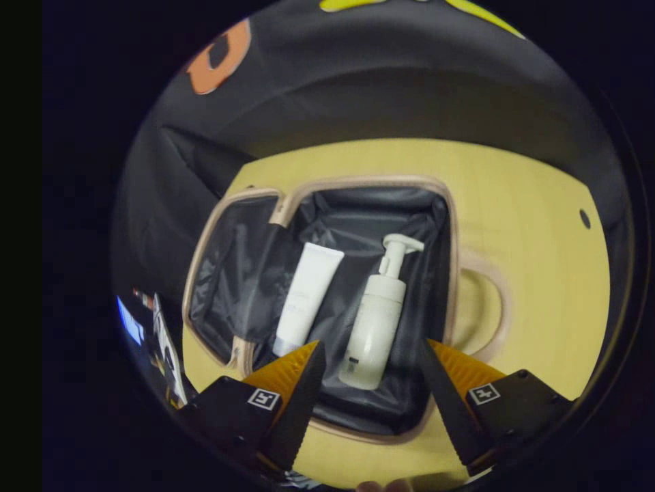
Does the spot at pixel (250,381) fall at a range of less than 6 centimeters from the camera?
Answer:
No.
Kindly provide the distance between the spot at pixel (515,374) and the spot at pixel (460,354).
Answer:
About 4.3 centimeters, straight-line.
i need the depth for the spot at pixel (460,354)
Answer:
Around 9.7 centimeters.
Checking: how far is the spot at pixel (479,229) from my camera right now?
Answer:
The depth is 27.8 centimeters.
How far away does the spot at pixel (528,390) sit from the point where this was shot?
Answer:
Its depth is about 4.2 centimeters.
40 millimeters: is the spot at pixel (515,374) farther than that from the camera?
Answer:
Yes.
